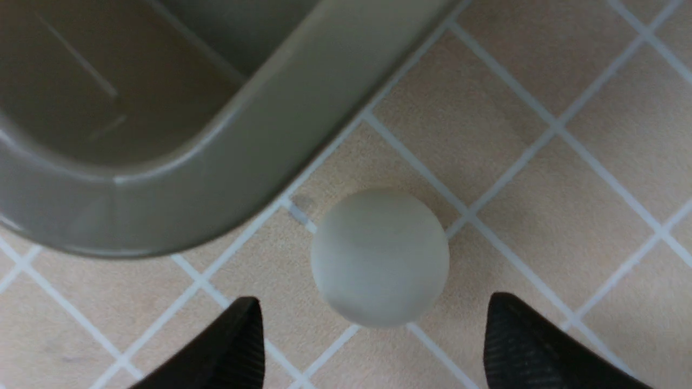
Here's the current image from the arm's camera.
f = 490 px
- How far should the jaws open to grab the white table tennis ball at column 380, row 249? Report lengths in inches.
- Approx. 1.4 in.
